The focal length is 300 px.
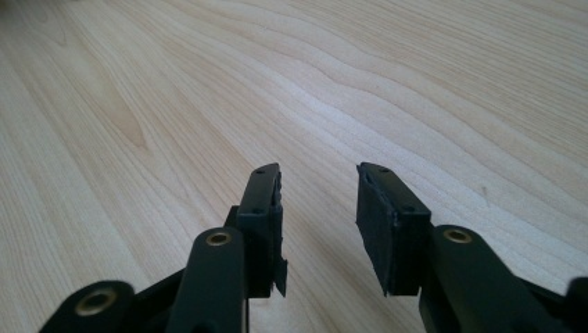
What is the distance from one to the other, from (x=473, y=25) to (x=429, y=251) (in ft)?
0.55

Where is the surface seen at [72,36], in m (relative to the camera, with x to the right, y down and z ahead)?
(-0.179, -0.106, 0.242)

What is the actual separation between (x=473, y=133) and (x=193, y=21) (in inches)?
7.94

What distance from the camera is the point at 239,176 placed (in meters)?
0.16

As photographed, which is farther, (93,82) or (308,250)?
(93,82)

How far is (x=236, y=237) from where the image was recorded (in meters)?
0.07

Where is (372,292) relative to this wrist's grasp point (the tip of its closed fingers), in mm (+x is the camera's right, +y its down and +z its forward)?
(25, 44, 14)

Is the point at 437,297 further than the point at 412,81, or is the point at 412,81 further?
the point at 412,81

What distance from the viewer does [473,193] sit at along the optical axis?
0.449 ft

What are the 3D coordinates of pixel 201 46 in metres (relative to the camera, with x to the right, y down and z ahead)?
(-0.063, -0.084, 0.209)

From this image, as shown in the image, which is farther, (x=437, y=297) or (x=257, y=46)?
(x=257, y=46)

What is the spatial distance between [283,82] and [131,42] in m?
0.13

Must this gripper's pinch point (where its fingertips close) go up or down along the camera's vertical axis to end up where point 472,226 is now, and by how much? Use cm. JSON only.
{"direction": "down", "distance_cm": 1.8}

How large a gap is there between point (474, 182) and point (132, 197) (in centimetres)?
17.7

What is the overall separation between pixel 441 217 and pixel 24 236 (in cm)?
22.3

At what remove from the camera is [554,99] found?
0.15 metres

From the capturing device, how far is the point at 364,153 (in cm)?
15.4

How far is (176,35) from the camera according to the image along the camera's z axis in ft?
0.72

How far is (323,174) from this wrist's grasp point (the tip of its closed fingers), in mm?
42

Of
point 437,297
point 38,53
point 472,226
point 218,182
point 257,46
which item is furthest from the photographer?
point 38,53

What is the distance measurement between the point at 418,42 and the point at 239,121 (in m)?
0.12

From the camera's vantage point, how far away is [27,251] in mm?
166

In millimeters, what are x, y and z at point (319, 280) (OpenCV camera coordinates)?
(12, 50, 132)

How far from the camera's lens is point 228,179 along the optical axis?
0.16 meters

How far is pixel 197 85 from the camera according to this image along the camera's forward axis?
0.19 m

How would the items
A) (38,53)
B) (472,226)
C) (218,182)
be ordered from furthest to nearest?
(38,53) → (218,182) → (472,226)

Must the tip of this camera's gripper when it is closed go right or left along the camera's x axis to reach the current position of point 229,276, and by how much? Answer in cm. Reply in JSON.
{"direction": "left", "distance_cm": 2.1}
